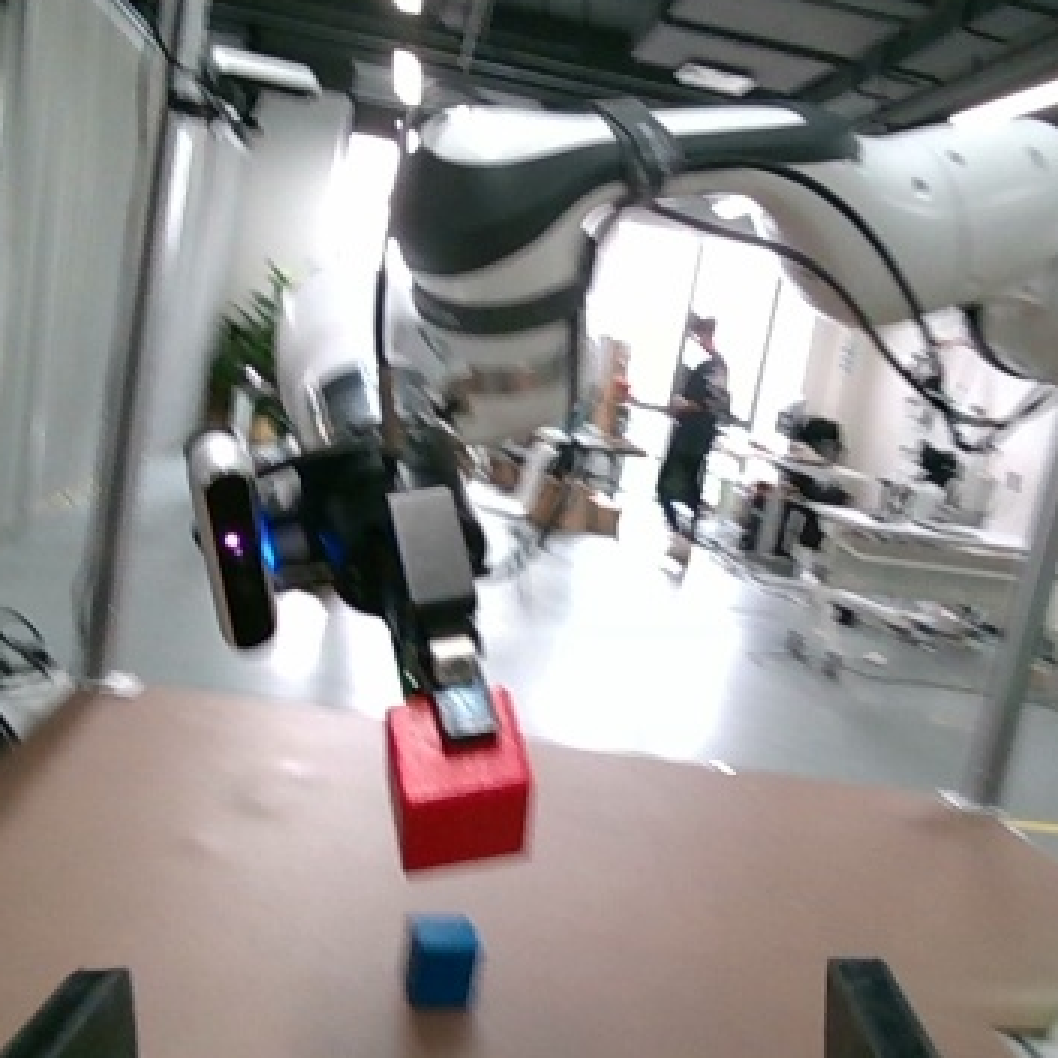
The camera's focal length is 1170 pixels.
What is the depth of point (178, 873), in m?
1.021
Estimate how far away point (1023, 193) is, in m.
0.684
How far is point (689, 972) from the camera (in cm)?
101.6
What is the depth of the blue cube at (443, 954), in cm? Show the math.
True size ≈ 7.0 cm
Endpoints: (443, 915), (443, 1008)
Size in the image = 1008 − 915 = 93 px
Depth = focal length × true size / size in the image = 1170 × 7.0 / 93 = 88.1 cm
